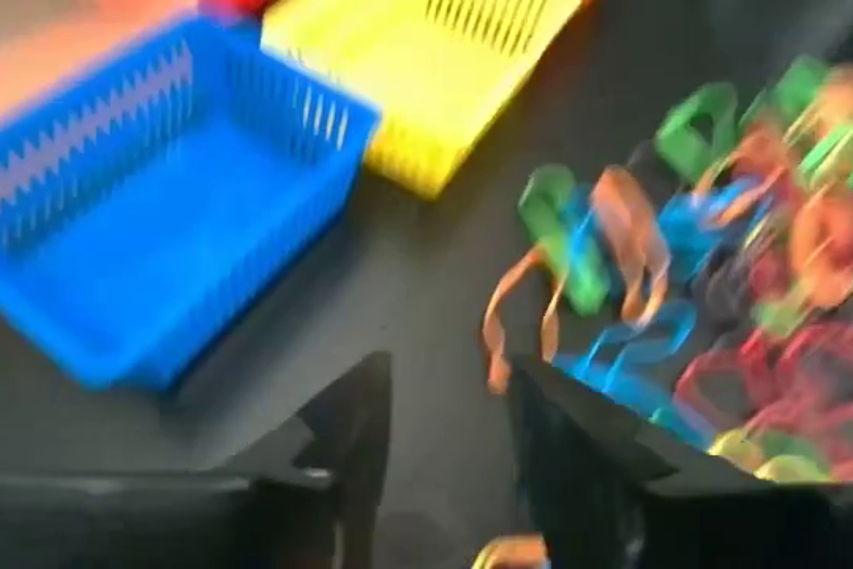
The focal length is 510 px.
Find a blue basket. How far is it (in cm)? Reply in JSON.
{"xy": [125, 212], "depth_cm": 23.8}
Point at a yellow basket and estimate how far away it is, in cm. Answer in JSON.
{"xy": [435, 56], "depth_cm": 31.6}
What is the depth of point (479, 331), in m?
0.234
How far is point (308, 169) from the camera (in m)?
0.261
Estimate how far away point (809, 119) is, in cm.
32.9
